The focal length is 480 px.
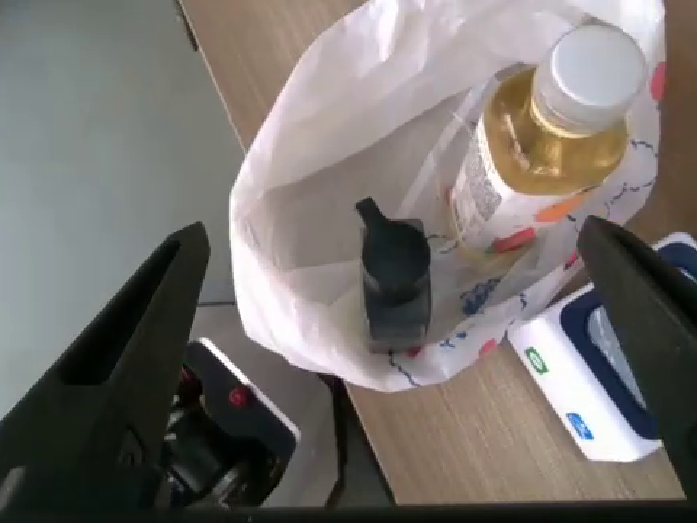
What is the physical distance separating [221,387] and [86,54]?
1.105m

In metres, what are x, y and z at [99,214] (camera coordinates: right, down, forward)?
(-0.624, -0.119, 1.180)

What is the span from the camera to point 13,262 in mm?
1147

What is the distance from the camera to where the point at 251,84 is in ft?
1.305

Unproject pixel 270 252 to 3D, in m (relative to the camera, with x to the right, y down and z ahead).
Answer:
(-0.058, -0.007, 0.352)

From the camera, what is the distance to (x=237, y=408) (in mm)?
800

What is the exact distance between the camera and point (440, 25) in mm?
322

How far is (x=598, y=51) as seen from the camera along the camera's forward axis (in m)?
0.175

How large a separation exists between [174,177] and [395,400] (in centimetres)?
104.9

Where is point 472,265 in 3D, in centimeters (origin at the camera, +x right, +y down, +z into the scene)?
(8.7, 0.2, 33.2)

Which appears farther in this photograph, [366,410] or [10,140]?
[10,140]

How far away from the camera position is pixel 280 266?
348 millimetres

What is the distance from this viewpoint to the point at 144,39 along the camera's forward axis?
135.7 centimetres

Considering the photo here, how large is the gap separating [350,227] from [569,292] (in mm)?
161

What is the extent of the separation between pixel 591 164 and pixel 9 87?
1582 mm

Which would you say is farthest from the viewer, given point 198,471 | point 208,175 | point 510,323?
point 208,175

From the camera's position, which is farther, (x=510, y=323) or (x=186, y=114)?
(x=186, y=114)

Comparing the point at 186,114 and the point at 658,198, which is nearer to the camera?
the point at 658,198

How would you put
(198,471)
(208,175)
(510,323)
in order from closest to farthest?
(510,323) → (198,471) → (208,175)

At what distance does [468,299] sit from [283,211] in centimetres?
15.5

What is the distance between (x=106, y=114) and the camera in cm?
127.2

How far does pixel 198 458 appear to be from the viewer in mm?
800

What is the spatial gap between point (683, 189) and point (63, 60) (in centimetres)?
154.5
